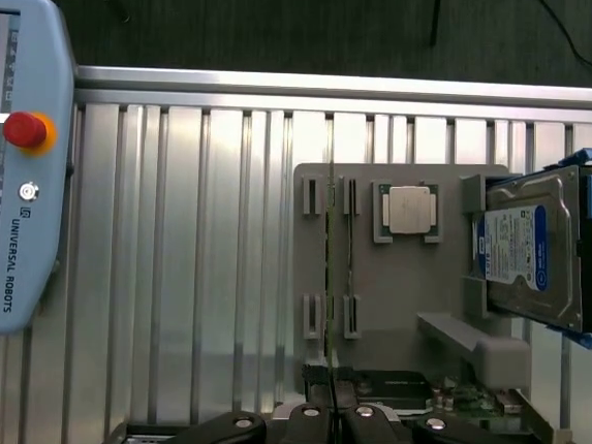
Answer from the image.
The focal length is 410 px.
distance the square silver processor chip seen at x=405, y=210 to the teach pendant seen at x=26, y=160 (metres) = 0.334
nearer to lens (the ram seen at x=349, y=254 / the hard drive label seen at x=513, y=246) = hard drive label
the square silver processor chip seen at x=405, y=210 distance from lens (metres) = 0.370
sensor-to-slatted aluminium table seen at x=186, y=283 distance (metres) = 0.387
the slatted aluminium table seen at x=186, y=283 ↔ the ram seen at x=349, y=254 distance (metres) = 0.156
